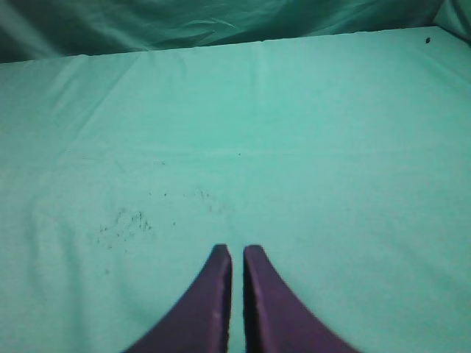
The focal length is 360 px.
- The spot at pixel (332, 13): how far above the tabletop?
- It's 0.030 metres up.
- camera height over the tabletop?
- It's 0.230 metres up.
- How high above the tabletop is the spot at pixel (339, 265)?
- Its height is 0.000 metres.
